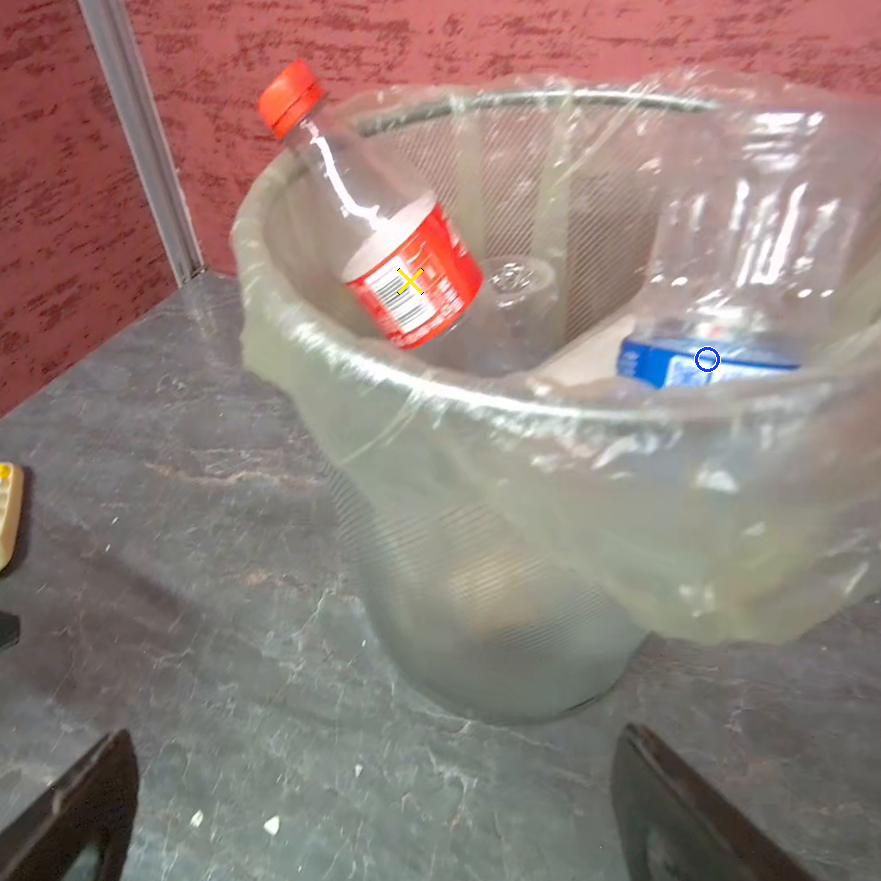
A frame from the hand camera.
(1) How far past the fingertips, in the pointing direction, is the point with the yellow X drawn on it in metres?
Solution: 0.208
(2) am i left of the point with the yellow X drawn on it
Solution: Yes
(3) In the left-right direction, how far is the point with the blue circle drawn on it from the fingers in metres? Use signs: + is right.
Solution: 0.114
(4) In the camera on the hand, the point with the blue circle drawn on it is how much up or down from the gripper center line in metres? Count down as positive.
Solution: -0.036
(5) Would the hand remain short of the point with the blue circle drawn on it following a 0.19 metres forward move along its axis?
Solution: No
